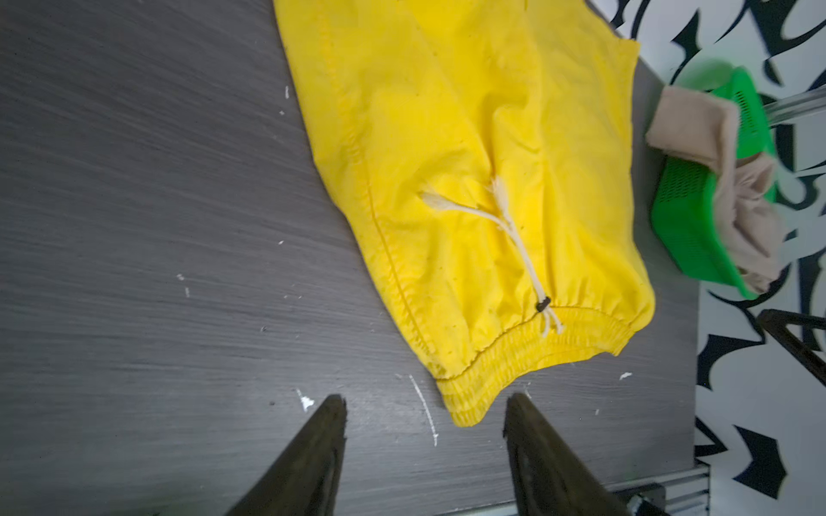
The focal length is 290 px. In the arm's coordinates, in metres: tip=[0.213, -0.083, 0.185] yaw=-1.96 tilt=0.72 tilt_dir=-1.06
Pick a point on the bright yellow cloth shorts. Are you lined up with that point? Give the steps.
Bright yellow cloth shorts: at (460, 97)
Going straight down, the gripper lands at: (321, 325)
Gap right in the image ≈ 0.137 m
Gap up in the image ≈ 0.218 m
Image right, in the arm's axes = (cos(yaw), sin(yaw)) = (cos(-1.96), sin(-1.96)) = (-0.379, -0.925)
Image up, in the arm's axes = (-sin(yaw), cos(yaw)) = (0.925, -0.379)
Move = gap right × image right + gap up × image up = 0.137 × (-0.379, -0.925) + 0.218 × (0.925, -0.379) = (0.150, -0.209) m
New position = tip + move = (0.213, -0.083) + (0.150, -0.209) = (0.363, -0.292) m
Distance to move = √(0.150² + (-0.209)²) = 0.257 m
Lined up (within 0.02 m)? 0.257 ≥ 0.02, so no
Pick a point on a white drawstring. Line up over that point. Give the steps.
White drawstring: at (434, 199)
Going straight down, the gripper lands at: (321, 325)
Gap right in the image ≈ 0.101 m
Gap up in the image ≈ 0.110 m
Image right, in the arm's axes = (cos(yaw), sin(yaw)) = (cos(-1.96), sin(-1.96)) = (-0.379, -0.925)
Image up, in the arm's axes = (-sin(yaw), cos(yaw)) = (0.925, -0.379)
Move = gap right × image right + gap up × image up = 0.101 × (-0.379, -0.925) + 0.110 × (0.925, -0.379) = (0.063, -0.135) m
New position = tip + move = (0.213, -0.083) + (0.063, -0.135) = (0.276, -0.218) m
Distance to move = √(0.063² + (-0.135)²) = 0.149 m
Lined up to begin with (within 0.02 m)? 0.149 ≥ 0.02, so no
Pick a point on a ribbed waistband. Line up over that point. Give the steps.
Ribbed waistband: at (595, 334)
Going straight down, the gripper lands at: (321, 325)
Gap right in the image ≈ 0.352 m
Gap up in the image ≈ -0.038 m
Image right, in the arm's axes = (cos(yaw), sin(yaw)) = (cos(-1.96), sin(-1.96)) = (-0.379, -0.925)
Image up, in the arm's axes = (-sin(yaw), cos(yaw)) = (0.925, -0.379)
Move = gap right × image right + gap up × image up = 0.352 × (-0.379, -0.925) + (-0.038) × (0.925, -0.379) = (-0.169, -0.311) m
New position = tip + move = (0.213, -0.083) + (-0.169, -0.311) = (0.044, -0.394) m
Distance to move = √((-0.169)² + (-0.311)²) = 0.354 m
Lined up to begin with (within 0.02 m)? 0.354 ≥ 0.02, so no
